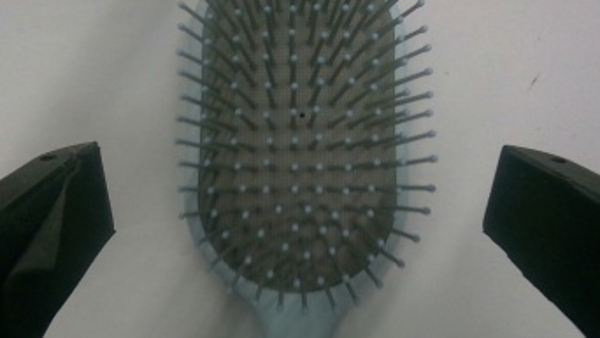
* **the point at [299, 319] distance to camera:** 11cm
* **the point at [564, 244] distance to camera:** 7cm
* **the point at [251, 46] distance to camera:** 11cm
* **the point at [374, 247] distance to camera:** 12cm
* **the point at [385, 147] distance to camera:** 13cm
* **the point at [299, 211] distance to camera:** 10cm
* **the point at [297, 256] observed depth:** 10cm
